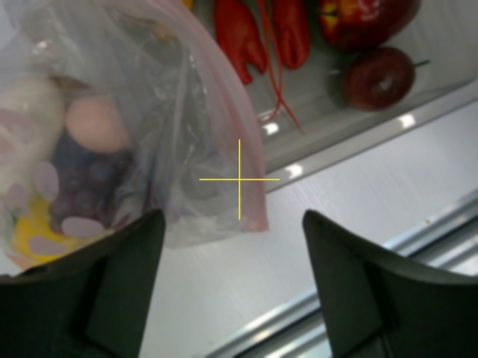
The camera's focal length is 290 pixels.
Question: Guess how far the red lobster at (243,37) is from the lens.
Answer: 11.3 inches

